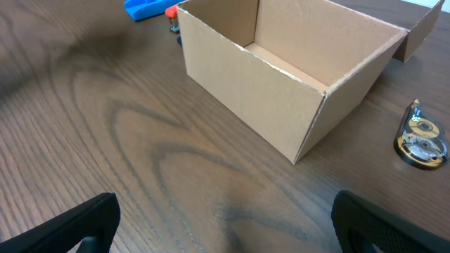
<question>Where is the box located at (288, 57) relative to my fingertips, in my own frame? In metres, please.</question>
<answer>Right: 0.090 metres / up: 0.026 metres / forward: 0.257 metres</answer>
<question>Where is the blue plastic block relative to my fingertips, in my own frame? In metres, please.</question>
<answer>Left: 0.144 metres / up: 0.090 metres / forward: 0.393 metres</answer>
